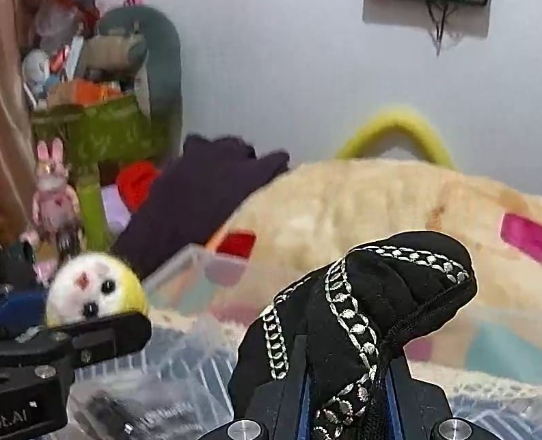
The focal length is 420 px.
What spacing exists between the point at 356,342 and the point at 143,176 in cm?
106.2

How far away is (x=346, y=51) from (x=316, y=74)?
138mm

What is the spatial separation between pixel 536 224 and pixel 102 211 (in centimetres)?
92.7

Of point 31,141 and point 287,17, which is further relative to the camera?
point 31,141

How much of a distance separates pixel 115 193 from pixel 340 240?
2.478 feet

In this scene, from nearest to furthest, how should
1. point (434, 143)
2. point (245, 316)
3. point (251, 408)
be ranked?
point (251, 408), point (245, 316), point (434, 143)

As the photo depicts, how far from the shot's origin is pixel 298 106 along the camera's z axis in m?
1.523

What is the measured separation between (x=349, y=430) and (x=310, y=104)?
4.888 ft

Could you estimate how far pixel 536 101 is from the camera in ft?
3.695

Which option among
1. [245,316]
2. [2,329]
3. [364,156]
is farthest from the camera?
[364,156]

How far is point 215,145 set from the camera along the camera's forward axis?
2.909 feet

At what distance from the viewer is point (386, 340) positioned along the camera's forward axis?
104 mm

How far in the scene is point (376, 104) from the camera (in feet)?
4.563

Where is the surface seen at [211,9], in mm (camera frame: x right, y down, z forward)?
(-256, -815, 1494)

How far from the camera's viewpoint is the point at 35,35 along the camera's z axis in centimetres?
160.6

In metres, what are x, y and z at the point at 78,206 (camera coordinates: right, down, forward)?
(-0.477, -0.038, 0.970)

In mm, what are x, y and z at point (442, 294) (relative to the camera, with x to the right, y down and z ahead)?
(48, 21, 112)

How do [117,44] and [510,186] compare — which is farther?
[117,44]

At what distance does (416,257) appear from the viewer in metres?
0.120

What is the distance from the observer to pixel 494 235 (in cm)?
56.2

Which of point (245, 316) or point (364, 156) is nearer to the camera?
point (245, 316)

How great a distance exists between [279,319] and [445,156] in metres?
1.368

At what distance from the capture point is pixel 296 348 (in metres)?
0.106
